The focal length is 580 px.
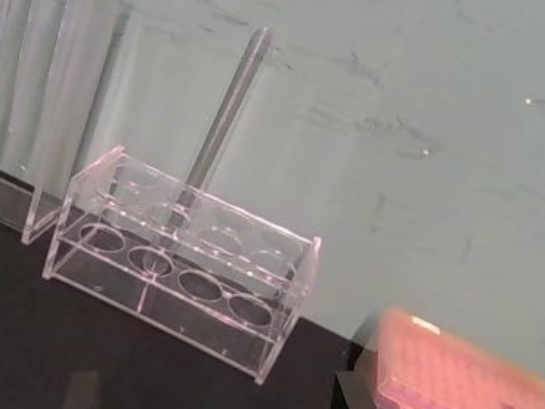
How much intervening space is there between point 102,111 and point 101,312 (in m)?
0.151

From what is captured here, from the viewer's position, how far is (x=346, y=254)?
1.388 feet

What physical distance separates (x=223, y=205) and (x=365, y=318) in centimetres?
13.3

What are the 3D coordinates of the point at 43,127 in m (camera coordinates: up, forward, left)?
(0.059, 0.426, 0.175)

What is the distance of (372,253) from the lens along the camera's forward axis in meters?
0.419

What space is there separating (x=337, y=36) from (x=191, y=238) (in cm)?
17.1

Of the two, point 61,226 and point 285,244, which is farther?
point 285,244

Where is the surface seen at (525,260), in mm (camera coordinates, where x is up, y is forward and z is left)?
(-37, 404, -163)

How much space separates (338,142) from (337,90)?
34 millimetres

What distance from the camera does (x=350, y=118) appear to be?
1.273 ft

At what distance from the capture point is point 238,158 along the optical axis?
410 mm

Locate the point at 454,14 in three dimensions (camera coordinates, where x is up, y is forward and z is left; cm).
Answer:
(11.1, 35.6, -10.5)

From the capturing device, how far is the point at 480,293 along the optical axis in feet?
1.370

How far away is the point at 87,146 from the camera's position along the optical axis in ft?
1.397

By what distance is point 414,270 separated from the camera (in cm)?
41.9

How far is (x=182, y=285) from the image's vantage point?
0.402 metres

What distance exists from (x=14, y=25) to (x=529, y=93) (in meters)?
0.345

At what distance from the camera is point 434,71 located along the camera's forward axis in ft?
1.213

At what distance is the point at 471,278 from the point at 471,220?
4.2cm
